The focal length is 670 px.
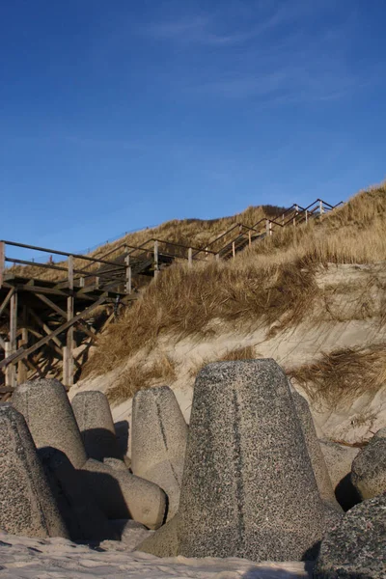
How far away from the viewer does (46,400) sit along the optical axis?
7883 millimetres

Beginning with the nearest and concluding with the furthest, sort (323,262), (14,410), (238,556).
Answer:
(238,556), (14,410), (323,262)

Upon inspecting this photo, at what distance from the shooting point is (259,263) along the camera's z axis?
17.0 metres

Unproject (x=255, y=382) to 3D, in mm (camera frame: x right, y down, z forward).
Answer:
(426, 638, 4586)

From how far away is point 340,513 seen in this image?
5629 millimetres

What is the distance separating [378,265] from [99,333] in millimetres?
8445

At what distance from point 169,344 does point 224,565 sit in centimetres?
1217

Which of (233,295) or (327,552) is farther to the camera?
(233,295)

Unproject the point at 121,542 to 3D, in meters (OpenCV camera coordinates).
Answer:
(-0.66, 2.34, 6.18)

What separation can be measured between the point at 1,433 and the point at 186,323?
11.2 metres

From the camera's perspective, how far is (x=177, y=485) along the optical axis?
26.8 ft

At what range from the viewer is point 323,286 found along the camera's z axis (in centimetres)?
1480

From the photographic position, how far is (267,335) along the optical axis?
14.6 metres

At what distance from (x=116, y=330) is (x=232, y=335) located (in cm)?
416

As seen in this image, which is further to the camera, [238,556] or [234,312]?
[234,312]

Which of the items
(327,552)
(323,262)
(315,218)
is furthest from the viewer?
(315,218)

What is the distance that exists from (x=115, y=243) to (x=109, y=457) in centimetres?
3360

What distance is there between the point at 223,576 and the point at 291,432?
4.05 feet

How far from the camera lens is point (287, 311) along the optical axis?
1498cm

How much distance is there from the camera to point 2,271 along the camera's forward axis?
647 inches

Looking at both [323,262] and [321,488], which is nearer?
[321,488]

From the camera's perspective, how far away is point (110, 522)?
6.99 meters

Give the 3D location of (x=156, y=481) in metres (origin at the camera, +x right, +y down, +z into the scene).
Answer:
(-0.45, 2.39, 8.37)
